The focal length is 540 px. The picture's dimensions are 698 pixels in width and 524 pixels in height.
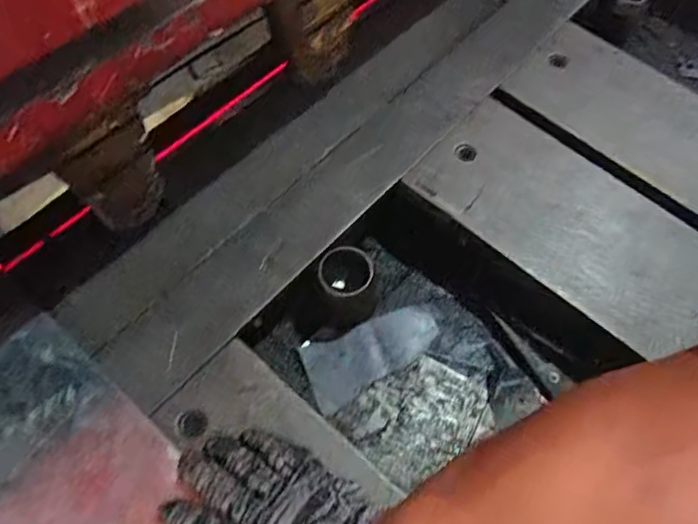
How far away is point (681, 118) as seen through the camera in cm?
63.9

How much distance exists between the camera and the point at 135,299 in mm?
517

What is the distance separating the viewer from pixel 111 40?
0.375 m

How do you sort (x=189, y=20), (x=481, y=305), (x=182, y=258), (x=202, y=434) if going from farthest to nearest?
(x=481, y=305) → (x=182, y=258) → (x=202, y=434) → (x=189, y=20)

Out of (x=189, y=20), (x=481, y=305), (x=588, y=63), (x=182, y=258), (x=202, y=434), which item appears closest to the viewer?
(x=189, y=20)

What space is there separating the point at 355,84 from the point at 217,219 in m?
0.212

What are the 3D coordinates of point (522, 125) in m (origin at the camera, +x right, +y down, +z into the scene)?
(0.201, -0.158, 0.613)

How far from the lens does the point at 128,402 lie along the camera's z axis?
47.7 centimetres

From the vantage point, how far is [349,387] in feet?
1.853

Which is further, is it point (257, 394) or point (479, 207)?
point (479, 207)

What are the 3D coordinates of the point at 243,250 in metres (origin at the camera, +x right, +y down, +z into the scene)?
(-0.102, -0.012, 0.540)

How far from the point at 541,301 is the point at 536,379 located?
8.5 cm

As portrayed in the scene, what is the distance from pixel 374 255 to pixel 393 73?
20.7 cm

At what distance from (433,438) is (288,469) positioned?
170 mm

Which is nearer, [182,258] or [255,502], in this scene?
[255,502]

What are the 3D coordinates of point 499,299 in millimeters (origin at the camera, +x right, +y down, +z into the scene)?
(162, 40, 572)

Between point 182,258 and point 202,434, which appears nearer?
point 202,434

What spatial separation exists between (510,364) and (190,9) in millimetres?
443

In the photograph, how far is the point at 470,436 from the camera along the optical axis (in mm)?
538

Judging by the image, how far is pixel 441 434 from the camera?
0.539 metres

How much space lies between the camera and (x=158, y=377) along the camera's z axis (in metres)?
0.498

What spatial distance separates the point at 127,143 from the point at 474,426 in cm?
41.3

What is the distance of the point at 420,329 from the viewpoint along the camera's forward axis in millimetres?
590
